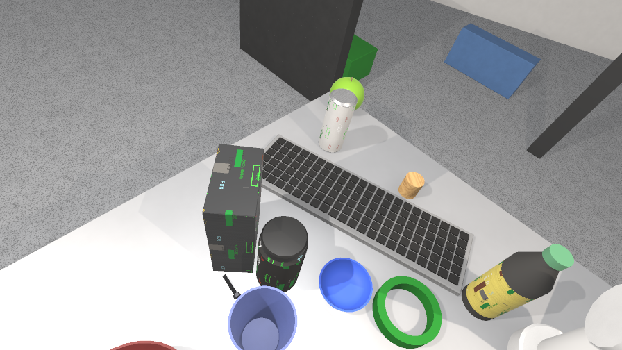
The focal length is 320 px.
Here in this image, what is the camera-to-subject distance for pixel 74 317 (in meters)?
0.434

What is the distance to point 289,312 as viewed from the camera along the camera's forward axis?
1.341 feet

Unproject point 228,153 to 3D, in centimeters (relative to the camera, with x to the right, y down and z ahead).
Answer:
(-10.9, -2.8, 42.9)

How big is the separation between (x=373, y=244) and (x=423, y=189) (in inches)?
7.69

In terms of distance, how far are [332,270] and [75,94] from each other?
6.085ft

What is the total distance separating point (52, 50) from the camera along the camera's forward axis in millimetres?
1912

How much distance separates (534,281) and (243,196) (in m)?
0.388

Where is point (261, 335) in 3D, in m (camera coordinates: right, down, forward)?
(-0.069, 0.224, 0.453)

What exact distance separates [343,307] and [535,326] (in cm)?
29.4

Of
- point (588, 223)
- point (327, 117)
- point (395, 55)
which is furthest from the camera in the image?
point (395, 55)

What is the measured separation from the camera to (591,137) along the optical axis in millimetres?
2239

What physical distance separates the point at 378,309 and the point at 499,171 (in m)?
1.728

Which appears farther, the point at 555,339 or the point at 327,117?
the point at 327,117

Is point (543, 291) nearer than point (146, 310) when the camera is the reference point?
Yes

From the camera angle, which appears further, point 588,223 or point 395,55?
point 395,55

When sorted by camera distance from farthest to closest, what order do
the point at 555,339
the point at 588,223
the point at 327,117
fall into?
the point at 588,223 → the point at 327,117 → the point at 555,339

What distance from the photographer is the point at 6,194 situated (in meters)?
1.318

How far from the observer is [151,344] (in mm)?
392

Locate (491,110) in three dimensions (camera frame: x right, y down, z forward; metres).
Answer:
(1.251, -0.446, 2.250)

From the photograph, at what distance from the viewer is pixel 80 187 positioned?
139.0cm

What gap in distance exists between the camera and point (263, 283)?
0.477 meters

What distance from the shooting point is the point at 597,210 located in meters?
1.804

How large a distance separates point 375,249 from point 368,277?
0.214 feet
